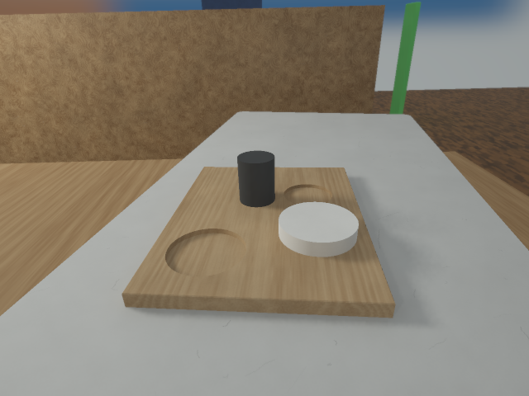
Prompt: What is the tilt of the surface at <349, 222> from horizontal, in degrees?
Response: 0

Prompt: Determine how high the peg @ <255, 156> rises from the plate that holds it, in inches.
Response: 1.5

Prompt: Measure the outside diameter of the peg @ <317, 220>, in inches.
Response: 2.1

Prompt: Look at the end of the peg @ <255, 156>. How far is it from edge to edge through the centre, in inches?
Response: 1.2

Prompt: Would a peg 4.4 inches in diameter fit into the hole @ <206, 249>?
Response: No

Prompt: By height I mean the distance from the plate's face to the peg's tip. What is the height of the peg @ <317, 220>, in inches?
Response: 0.4

